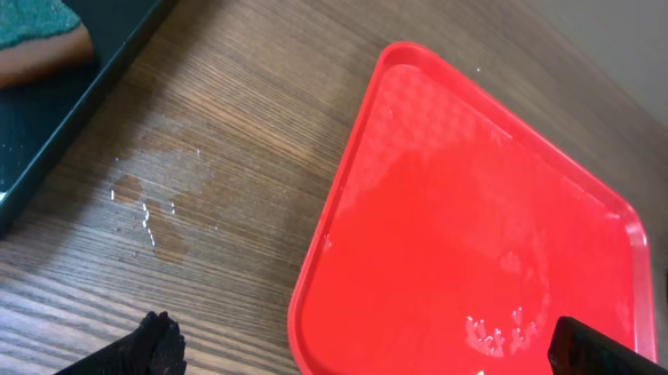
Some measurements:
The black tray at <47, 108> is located 21 cm from the end effector's fingertips.
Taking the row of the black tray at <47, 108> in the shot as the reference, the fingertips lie below it.
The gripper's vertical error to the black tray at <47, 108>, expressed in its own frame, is 3 cm up.
